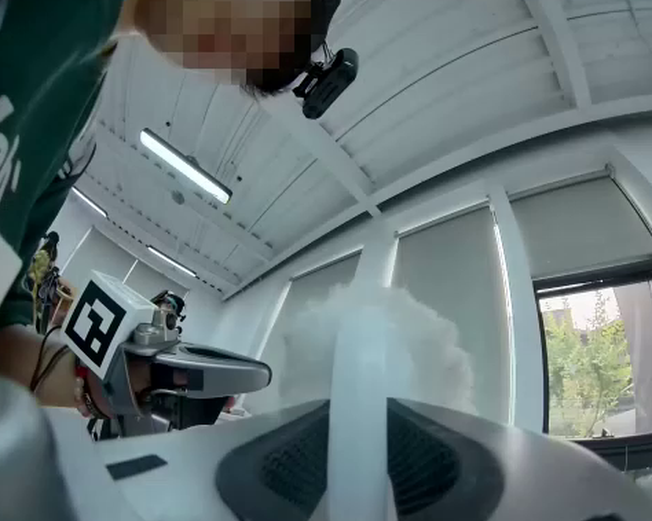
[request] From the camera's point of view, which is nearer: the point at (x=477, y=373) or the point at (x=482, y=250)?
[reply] The point at (x=477, y=373)
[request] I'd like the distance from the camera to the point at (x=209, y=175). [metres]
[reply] Approximately 1.83 m
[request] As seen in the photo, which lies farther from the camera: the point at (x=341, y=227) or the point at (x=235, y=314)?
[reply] The point at (x=235, y=314)
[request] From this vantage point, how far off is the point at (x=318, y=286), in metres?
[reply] Approximately 2.20 m
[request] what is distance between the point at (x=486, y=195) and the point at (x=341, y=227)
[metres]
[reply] Approximately 1.40 m
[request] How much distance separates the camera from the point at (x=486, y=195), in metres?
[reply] Approximately 1.11 m
